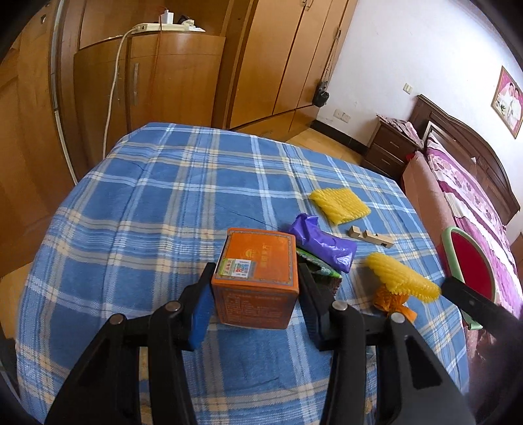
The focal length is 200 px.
Width of the orange box please. Round it.
=> around 0.04 m
nearer the camera? the purple bag or the nightstand @ (391,145)
=> the purple bag
At what distance from the camera does the orange box appear? Round it.
=> around 0.10 m
